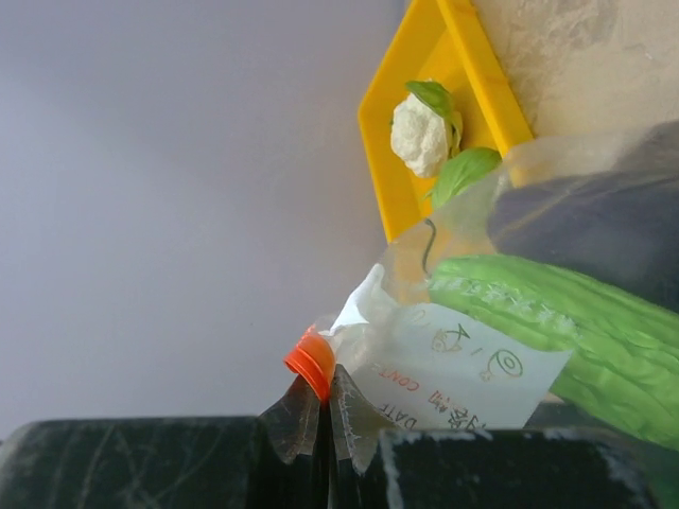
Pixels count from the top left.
Operator: what depth is the surface at (234, 135) at
In cm, please. A rough figure will do.
Robot: 69 centimeters
Operator: what is distance of the surface at (277, 419) to the camera
In cm, please. A rough figure will do.
Robot: 9 centimeters
Operator: How much deeper does the surface at (256, 35) sit in the image than the surface at (479, 125) (cm)? A rough figure will do.
Robot: 13 centimeters
Operator: How far away from the viewer does the surface at (337, 30) sit (cm)? A rough figure will do.
Robot: 74 centimeters
Operator: Distance of the surface at (22, 345) from the lens (cm)? A rough figure will do.
Robot: 60 centimeters
Operator: In this picture, how far from the camera is the surface at (156, 301) (cm)? A rough figure will do.
Robot: 66 centimeters
Operator: What's the 3D distance the surface at (156, 301) to the surface at (277, 419) (cm)? A rough figure will do.
Robot: 63 centimeters
